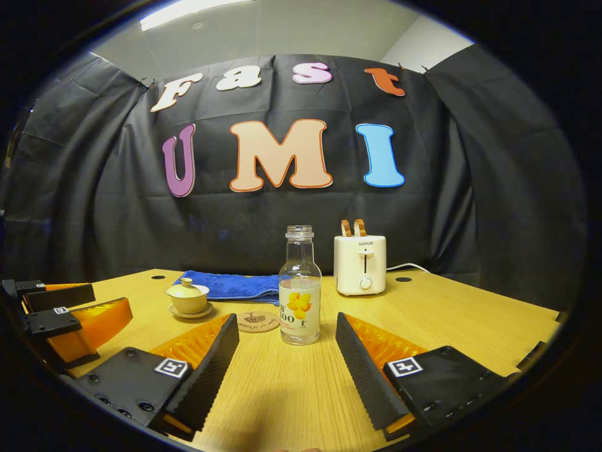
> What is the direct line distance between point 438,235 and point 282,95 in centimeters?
It's about 91.6 cm.
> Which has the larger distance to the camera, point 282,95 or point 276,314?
Point 282,95.
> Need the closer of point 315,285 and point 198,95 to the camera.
Point 315,285 sits closer.
